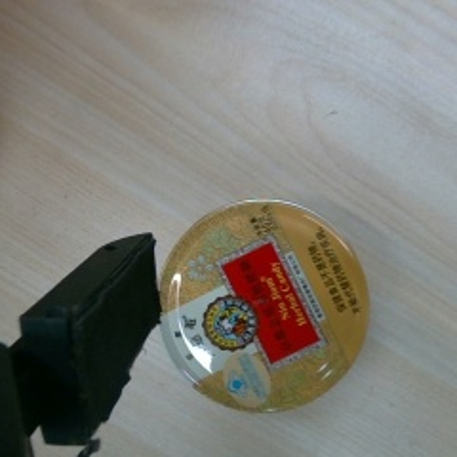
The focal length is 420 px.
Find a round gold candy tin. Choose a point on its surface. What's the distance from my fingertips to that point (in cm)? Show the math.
Where the fingertips would meet: pixel (313, 252), depth ≈ 11.2 cm
Round gold candy tin: pixel (263, 290), depth ≈ 13.4 cm
Ahead = object depth - fingertip depth = 13.4 - 11.2 = 2.2 cm
Right of the fingertips ≈ -1.4 cm
Down from the fingertips ≈ 1.4 cm
Straight-line distance = √(ahead² + right² + down²) = √(2.2² + (-1.4)² + 1.4²) = 3.0 cm
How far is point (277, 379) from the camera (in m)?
0.14
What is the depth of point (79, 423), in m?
0.07
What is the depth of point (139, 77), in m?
0.15
